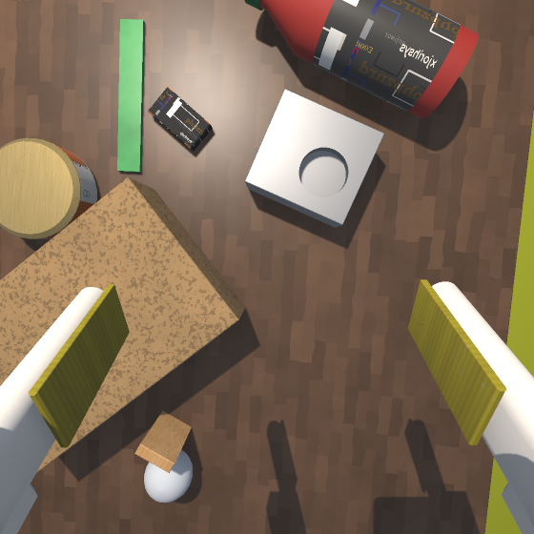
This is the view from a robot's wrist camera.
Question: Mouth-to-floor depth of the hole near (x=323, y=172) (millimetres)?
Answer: About 10 mm

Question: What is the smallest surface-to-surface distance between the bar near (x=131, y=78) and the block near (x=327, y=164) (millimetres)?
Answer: About 101 mm

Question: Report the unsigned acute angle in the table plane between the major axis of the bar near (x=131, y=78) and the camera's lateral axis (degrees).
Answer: About 87 degrees

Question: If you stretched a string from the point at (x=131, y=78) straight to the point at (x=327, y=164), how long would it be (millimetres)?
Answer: About 195 mm

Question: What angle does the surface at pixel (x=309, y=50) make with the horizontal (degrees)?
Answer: About 79 degrees

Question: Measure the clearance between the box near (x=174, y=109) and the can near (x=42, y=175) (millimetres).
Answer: About 76 mm

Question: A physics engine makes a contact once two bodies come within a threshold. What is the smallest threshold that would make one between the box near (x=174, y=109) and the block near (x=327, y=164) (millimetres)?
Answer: About 52 mm

